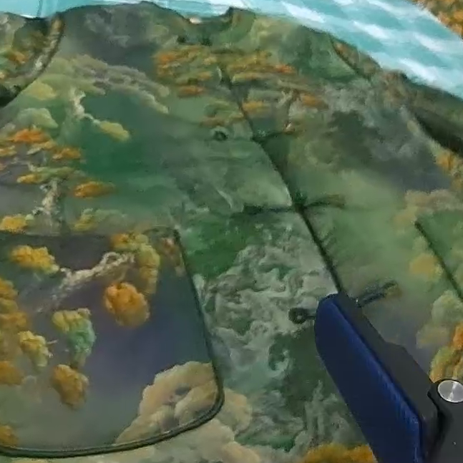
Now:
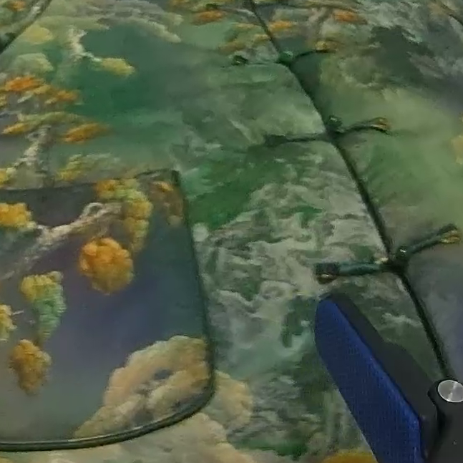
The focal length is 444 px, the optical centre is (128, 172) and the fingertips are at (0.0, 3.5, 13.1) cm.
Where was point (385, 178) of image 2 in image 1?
[341, 244]
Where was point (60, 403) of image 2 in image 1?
[101, 415]
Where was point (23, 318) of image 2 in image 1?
[58, 346]
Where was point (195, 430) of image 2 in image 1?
[211, 432]
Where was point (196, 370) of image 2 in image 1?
[208, 386]
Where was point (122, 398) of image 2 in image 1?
[153, 409]
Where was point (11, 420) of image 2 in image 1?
[59, 431]
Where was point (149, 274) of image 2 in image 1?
[161, 313]
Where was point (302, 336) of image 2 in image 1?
[284, 362]
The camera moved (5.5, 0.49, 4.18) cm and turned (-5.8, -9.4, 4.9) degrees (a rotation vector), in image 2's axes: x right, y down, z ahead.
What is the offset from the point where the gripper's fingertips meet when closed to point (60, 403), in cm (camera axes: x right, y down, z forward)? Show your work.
In image 1: (101, 415)
Lens distortion: large, but it has little effect on this depth
With the camera's turn undone = (101, 415) rotated by (5.8, 9.4, -4.9) degrees = (192, 359)
Disparity in x = 192 - 60 = 132 px
Pixels from centre = 192 - 128 = 64 px
Depth = (focal length * move right - pixels from centre * move ahead) / disparity = (444 * 5.5 - 64 * 4.18) / 132 = (2442 - 267.52) / 132 = 2174.48 / 132 = 16.5 cm
Right of the camera ~ -2.8 cm
Down from the camera ~ 9.6 cm
Offset = (right, down, depth) - fingertips = (-2.8, 9.6, 16.5) - (0.0, 3.5, 13.1) = (-2.8, 6.1, 3.4) cm
Between the fingers? no
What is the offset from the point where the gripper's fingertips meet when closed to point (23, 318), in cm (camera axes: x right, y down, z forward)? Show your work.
In image 1: (58, 346)
Lens distortion: large, but it has little effect on this depth
With the camera's turn undone = (58, 346) rotated by (5.8, 9.4, -4.9) degrees = (145, 297)
Disparity in x = 145 - 23 = 122 px
Pixels from centre = 145 - 128 = 17 px
Depth = (focal length * move right - pixels from centre * move ahead) / disparity = (444 * 5.5 - 17 * 4.18) / 122 = (2442 - 71.06) / 122 = 2370.94 / 122 = 19.4 cm
Right of the camera ~ -4.9 cm
Down from the camera ~ 6.7 cm
Offset = (right, down, depth) - fingertips = (-4.9, 6.7, 19.4) - (0.0, 3.5, 13.1) = (-4.9, 3.2, 6.3) cm
Between the fingers? no
